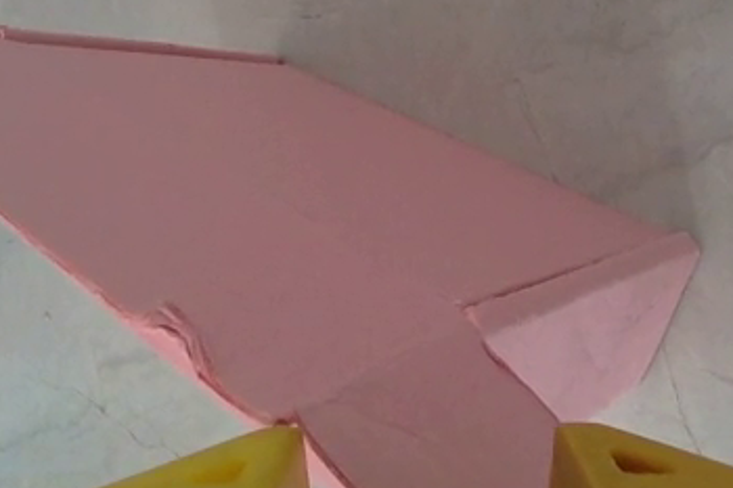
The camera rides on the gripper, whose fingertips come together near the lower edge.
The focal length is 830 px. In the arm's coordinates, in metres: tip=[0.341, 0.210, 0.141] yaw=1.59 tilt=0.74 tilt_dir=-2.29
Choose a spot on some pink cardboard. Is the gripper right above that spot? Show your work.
Pink cardboard: at (365, 279)
Where the gripper would land: (426, 472)
Gap right in the image ~ -0.027 m
Gap up in the image ~ 0.018 m
Image right, in the arm's axes = (cos(yaw), sin(yaw)) = (cos(1.59), sin(1.59)) = (-0.019, 1.000)
Image up, in the arm's axes = (-sin(yaw), cos(yaw)) = (-1.000, -0.019)
Move = gap right * image right + gap up * image up = -0.027 * (-0.019, 1.000) + 0.018 * (-1.000, -0.019) = (-0.017, -0.027) m
New position = tip + move = (0.341, 0.210) + (-0.017, -0.027) = (0.324, 0.183) m
Length of the move = sqrt((-0.017)**2 + (-0.027)**2) = 0.032 m
Lined up (within 0.02 m)? 0.032 >= 0.02, so no
